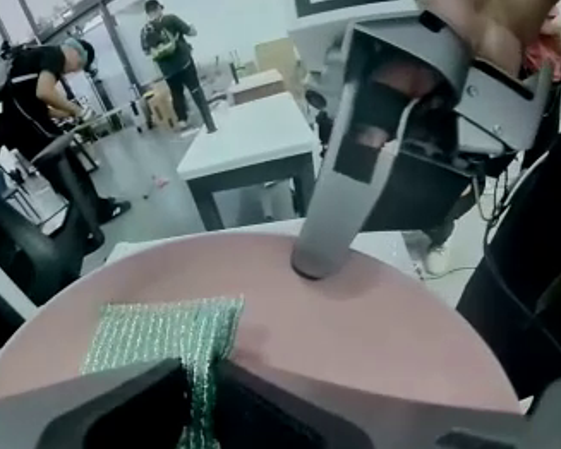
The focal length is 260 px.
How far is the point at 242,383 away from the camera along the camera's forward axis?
8.1 centimetres

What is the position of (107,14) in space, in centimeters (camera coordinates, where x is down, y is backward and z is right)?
(-384.0, -316.7, -270.6)

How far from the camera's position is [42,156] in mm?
483

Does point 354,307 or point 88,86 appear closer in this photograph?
point 354,307

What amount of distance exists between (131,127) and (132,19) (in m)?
2.003

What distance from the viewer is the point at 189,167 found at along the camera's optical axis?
2.426 feet

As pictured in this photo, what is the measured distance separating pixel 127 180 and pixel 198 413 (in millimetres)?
2725

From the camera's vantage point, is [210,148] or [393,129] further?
[210,148]

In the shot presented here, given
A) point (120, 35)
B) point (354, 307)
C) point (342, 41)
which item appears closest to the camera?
point (342, 41)

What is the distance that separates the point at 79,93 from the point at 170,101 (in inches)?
100.43

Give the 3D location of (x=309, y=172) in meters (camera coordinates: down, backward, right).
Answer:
(-0.150, -0.768, 0.086)

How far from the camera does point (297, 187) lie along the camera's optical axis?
2.669ft

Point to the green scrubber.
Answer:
(160, 333)

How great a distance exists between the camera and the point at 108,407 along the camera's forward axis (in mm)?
54

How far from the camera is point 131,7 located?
321.6 centimetres

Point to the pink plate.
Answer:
[388,343]

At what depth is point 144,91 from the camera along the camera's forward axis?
4.006m

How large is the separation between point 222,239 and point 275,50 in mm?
4631

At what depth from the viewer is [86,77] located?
3734 millimetres
